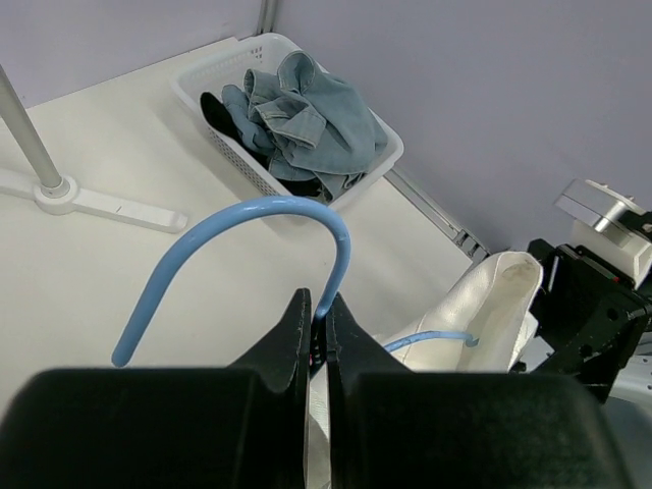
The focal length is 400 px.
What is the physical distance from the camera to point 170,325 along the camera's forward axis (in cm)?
55.5

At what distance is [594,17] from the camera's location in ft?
1.722

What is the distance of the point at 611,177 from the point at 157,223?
2.319 ft

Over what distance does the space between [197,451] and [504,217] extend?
839mm

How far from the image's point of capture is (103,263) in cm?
56.7

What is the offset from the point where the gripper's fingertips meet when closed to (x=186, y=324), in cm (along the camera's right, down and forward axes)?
(-19.8, 8.9, 41.3)

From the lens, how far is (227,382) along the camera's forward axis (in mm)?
34

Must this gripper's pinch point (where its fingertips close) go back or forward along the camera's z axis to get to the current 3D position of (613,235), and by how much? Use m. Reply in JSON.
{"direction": "forward", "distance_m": 0.110}

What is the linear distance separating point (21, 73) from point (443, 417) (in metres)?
0.786

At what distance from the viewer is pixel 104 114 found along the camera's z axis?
0.682 meters

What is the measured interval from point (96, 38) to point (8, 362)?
0.508 m

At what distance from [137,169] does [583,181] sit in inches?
24.66

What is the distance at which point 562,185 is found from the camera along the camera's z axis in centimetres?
67.4

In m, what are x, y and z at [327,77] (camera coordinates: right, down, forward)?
(0.000, -0.256, 0.595)

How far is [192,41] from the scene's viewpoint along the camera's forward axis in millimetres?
796

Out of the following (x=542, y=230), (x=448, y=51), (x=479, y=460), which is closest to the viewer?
(x=479, y=460)

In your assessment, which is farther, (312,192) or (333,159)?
(312,192)

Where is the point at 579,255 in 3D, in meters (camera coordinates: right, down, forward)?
(0.187, 0.005, 0.292)

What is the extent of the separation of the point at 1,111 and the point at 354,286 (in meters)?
0.514

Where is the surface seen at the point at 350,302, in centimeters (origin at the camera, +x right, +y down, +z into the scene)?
(3.9, 8.9, 65.6)

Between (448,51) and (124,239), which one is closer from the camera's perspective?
(124,239)

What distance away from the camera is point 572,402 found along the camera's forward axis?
0.108 ft

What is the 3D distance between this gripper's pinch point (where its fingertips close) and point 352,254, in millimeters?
553

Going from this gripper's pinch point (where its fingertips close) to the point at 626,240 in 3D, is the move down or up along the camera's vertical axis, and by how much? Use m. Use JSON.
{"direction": "up", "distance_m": 0.024}

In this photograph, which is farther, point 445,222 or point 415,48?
point 445,222

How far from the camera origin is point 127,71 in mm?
736

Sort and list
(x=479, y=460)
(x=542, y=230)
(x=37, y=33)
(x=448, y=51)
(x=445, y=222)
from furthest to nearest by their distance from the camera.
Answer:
(x=445, y=222) > (x=542, y=230) > (x=448, y=51) > (x=37, y=33) > (x=479, y=460)
